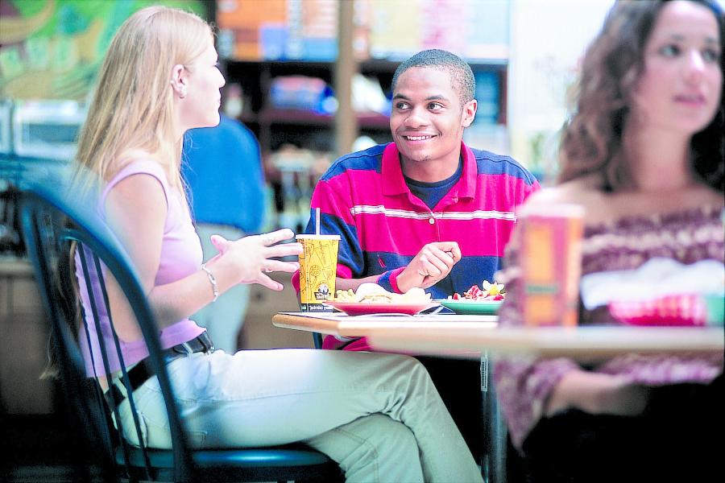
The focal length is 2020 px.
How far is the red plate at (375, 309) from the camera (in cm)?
370.1
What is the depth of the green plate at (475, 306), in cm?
389.1
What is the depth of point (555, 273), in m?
3.13
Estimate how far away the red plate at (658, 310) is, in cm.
316.4
